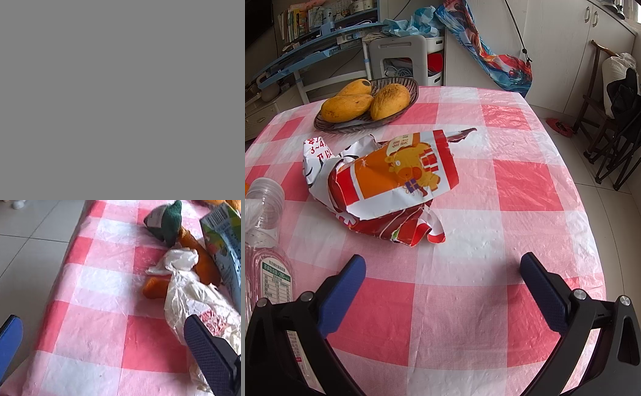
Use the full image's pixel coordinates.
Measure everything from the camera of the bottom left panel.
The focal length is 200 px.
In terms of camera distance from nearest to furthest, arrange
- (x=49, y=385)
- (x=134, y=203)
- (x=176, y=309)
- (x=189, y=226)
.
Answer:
1. (x=49, y=385)
2. (x=176, y=309)
3. (x=189, y=226)
4. (x=134, y=203)

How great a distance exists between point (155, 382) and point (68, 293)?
114 mm

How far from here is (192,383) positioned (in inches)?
5.81

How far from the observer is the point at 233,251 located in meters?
0.182

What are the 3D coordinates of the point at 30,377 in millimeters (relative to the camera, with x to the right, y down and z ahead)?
(-67, 65, 137)

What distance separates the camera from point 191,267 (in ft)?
0.624

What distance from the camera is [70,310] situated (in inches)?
7.10

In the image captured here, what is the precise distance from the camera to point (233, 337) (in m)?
0.138

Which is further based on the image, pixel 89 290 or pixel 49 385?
pixel 89 290

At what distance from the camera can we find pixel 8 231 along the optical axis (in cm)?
93.7

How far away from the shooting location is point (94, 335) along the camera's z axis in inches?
6.64

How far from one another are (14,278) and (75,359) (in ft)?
2.365

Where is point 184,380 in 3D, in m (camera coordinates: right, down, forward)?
(0.052, 0.069, 0.149)

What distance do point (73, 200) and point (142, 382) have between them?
4.261ft

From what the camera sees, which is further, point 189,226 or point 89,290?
point 189,226

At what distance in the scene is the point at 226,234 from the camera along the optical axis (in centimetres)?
18.9

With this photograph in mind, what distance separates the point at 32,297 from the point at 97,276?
0.571 meters

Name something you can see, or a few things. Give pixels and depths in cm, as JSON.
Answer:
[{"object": "crinkled white plastic bag", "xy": [201, 310], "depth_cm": 15.6}, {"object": "orange plush toy", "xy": [208, 268], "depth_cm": 20.9}, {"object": "blue drink carton", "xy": [239, 257], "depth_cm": 17.7}]
